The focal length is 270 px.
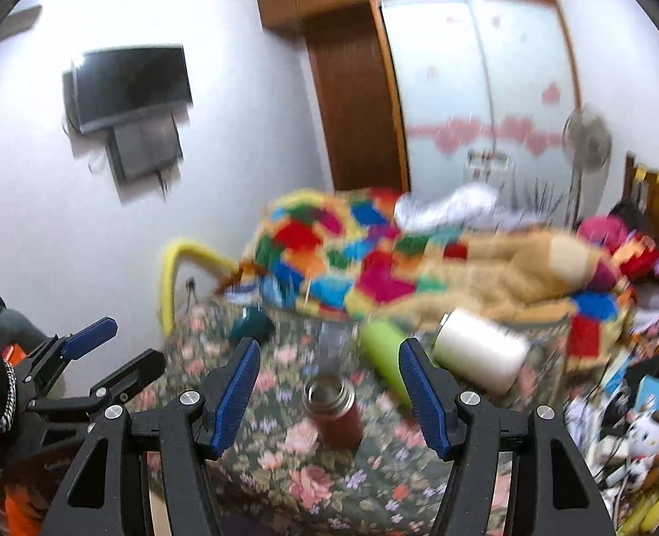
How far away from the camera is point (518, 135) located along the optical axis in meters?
1.531

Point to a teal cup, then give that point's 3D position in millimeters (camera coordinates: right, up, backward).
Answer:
[250, 324], at (-149, -107, -502)

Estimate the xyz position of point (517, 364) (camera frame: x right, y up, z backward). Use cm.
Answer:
(24.7, -12.4, -28.3)

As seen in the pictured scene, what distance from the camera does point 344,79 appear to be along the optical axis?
2369mm

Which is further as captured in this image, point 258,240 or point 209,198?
point 209,198

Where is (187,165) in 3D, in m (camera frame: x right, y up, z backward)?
(-0.837, 0.614, -1.393)

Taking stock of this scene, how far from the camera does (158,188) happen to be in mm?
1230

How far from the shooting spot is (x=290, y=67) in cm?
223.6

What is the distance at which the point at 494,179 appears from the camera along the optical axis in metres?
1.517

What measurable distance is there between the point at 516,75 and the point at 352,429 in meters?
2.326

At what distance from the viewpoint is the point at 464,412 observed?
6.5 cm

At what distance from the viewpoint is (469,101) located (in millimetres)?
1586

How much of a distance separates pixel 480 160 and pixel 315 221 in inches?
53.01

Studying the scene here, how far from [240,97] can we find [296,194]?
3.845 feet

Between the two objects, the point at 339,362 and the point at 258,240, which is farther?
the point at 258,240

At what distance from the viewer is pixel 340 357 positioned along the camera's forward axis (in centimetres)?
38.8

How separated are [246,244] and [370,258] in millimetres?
1314
